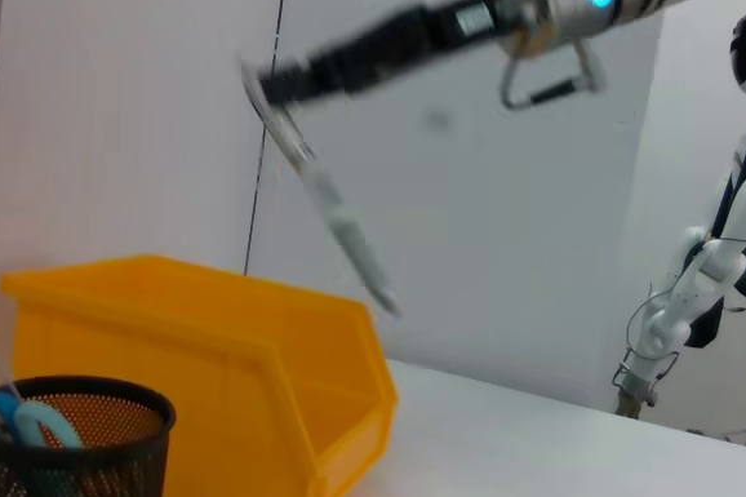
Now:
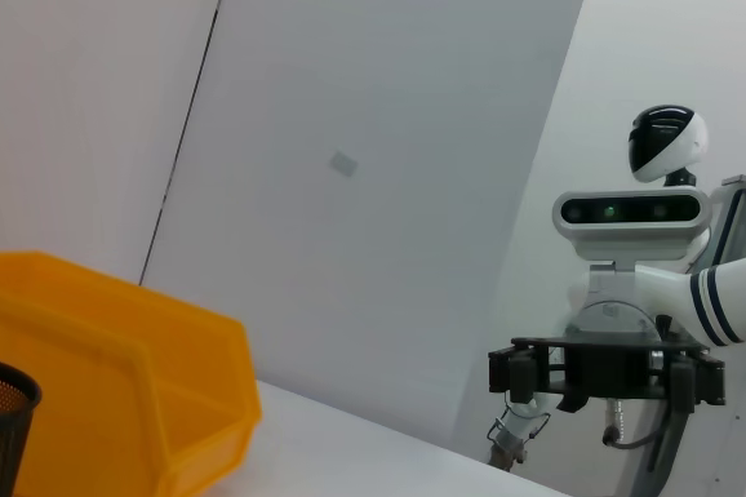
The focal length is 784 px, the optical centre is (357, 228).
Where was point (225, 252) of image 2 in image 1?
[326, 228]
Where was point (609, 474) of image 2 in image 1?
[745, 406]
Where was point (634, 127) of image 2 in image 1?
[735, 36]
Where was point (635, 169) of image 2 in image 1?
[741, 81]
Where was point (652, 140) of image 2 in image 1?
out of view
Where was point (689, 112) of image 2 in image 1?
out of view
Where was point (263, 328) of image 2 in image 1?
[377, 302]
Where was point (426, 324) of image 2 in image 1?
[551, 278]
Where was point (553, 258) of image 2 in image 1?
[658, 189]
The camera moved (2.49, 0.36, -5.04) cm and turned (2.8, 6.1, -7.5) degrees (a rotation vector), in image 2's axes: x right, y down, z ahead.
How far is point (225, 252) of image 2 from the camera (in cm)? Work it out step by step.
Same point in image 1: (326, 228)
Lens distortion: small
With the camera's turn undone = (326, 228) rotated by (-2.8, -6.1, 7.5) degrees = (240, 257)
Disparity in x = 240 - 225 = 15 px
Pixels from centre = 240 - 357 = -117 px
Depth = (focal length * move right - pixels from centre * move ahead) / disparity = (784 * 2.49 - (-117) * (-5.04)) / 15 = (1952.16 - 589.68) / 15 = 1362.48 / 15 = 90.8 cm
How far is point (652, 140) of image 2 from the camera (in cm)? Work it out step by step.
Same point in image 1: out of view, so can't triangulate
Depth ~ 210.8 cm
